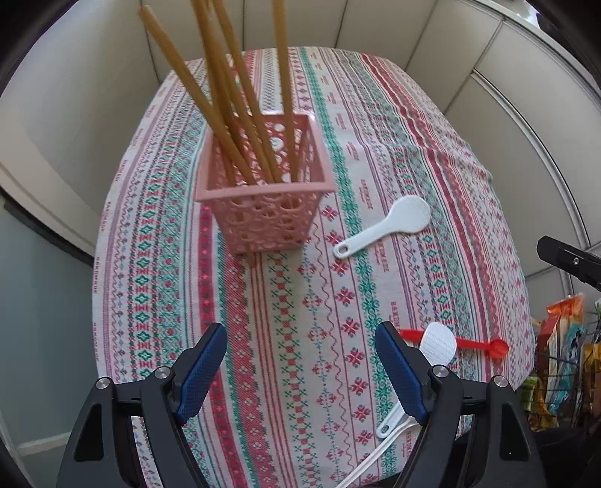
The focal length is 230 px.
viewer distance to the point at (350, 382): 7.5 in.
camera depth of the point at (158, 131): 10.2 in.
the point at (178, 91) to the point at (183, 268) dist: 14.0 in.
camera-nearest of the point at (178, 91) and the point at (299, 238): The point at (299, 238).
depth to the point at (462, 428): 6.9 in.
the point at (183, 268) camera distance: 7.9 in.
